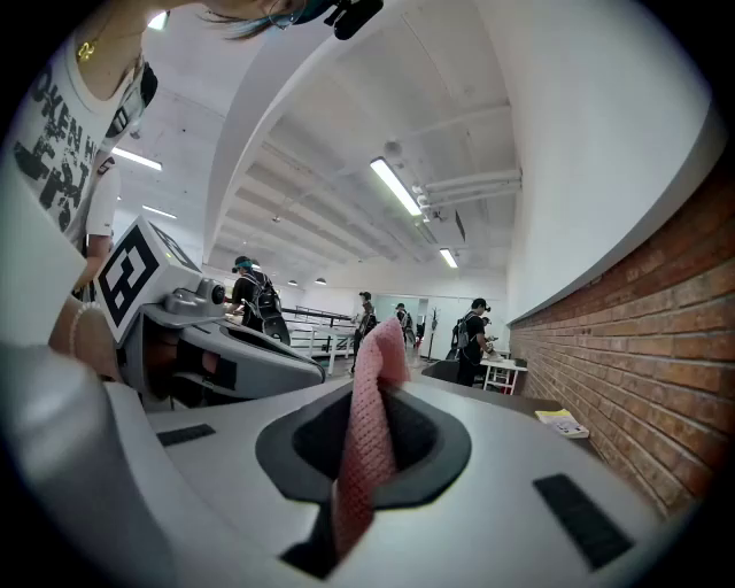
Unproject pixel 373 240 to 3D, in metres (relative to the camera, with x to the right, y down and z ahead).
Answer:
(0.124, -1.571, 5.320)

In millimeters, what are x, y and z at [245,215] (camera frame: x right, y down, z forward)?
(-3629, -2183, 4145)

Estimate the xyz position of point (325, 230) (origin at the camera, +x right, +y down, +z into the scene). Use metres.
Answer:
(-1.358, -1.842, 5.038)

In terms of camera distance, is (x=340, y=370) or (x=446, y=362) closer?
(x=446, y=362)

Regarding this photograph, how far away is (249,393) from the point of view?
0.245 feet

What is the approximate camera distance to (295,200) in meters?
3.494

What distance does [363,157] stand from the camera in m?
2.265

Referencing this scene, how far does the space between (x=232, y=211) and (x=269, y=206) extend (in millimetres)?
1453

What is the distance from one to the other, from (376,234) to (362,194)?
1852mm

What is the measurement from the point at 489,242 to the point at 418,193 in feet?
9.033

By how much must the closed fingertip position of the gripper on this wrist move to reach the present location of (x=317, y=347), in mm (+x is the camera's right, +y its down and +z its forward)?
(-1250, 1322, 3824)

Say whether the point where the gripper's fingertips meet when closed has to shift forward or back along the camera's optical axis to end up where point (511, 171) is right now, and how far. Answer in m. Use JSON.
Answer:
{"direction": "forward", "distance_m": 1.276}

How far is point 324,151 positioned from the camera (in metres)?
2.197

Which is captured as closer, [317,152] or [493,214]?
[317,152]

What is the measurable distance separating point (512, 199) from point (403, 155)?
6.404ft

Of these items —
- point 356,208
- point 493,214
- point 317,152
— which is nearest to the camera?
point 317,152

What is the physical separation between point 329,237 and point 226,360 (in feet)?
18.018

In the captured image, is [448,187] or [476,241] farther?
[476,241]

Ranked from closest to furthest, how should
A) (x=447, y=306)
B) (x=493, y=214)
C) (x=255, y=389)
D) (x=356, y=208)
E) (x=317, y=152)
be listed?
(x=255, y=389) → (x=317, y=152) → (x=493, y=214) → (x=356, y=208) → (x=447, y=306)

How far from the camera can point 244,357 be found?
77 mm

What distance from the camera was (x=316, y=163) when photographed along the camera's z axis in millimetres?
2472

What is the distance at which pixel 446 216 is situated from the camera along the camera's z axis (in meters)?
2.685

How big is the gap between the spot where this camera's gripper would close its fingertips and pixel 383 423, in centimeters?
3.8

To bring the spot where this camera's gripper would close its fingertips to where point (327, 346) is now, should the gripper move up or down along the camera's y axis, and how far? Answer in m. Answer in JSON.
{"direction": "down", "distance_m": 1.304}

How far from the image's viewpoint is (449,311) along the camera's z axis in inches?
208.74

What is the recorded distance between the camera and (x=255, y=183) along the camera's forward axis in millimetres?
3059

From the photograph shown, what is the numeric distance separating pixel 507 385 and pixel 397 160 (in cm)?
343.1
